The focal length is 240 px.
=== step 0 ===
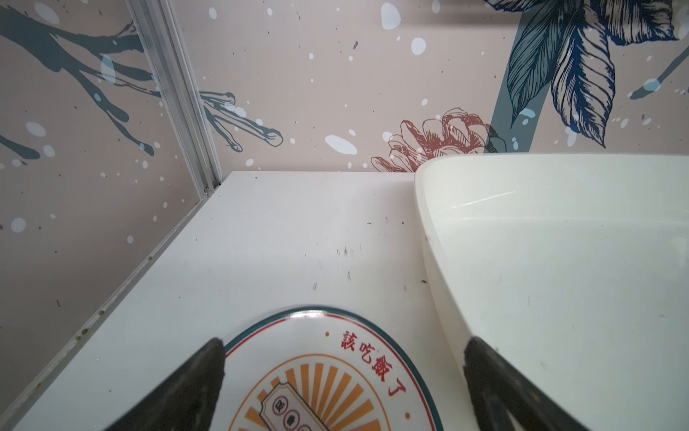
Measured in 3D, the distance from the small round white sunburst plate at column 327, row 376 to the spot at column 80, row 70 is 0.41 m.
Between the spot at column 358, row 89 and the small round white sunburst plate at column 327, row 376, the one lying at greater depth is the spot at column 358, row 89.
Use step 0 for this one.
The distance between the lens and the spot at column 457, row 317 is 0.15 m.
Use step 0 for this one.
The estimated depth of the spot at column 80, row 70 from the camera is 0.28 m.
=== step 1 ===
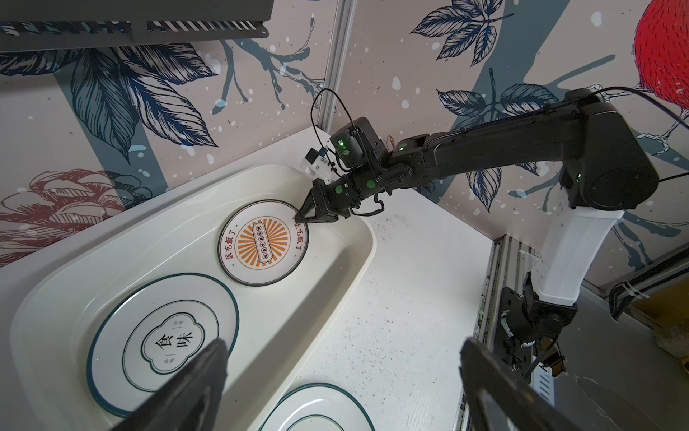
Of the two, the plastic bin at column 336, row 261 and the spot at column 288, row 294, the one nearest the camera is the spot at column 288, row 294.
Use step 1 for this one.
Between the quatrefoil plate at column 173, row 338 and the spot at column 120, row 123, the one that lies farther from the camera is the spot at column 120, row 123.
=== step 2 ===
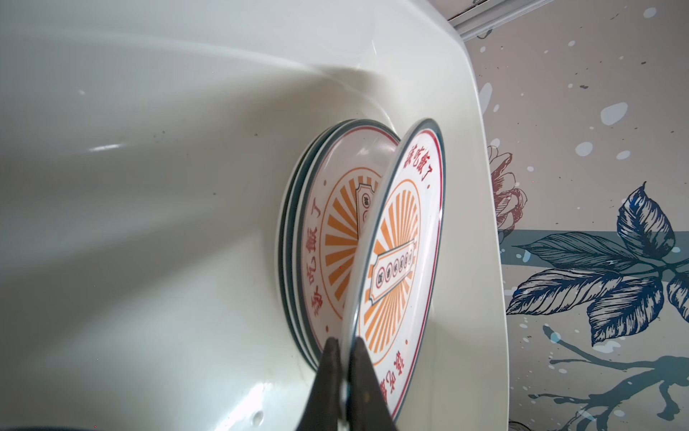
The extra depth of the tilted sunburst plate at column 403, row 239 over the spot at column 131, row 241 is 0.07 m.
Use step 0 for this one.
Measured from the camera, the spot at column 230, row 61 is 0.40 m away.
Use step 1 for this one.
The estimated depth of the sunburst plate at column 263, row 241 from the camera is 0.52 m.
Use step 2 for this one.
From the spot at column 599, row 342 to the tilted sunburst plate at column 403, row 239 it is 0.67 m.
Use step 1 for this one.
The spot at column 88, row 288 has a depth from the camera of 0.35 m.
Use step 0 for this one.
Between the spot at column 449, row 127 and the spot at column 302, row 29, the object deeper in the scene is the spot at column 449, row 127.
